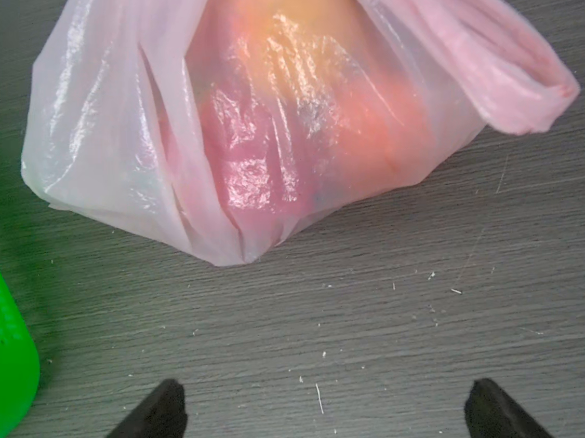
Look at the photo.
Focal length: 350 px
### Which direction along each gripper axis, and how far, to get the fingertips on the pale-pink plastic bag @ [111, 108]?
The gripper-frame move from the fingertips to the pale-pink plastic bag @ [111, 108] is 10.1 centimeters left, 5.1 centimeters up and 9.2 centimeters forward.

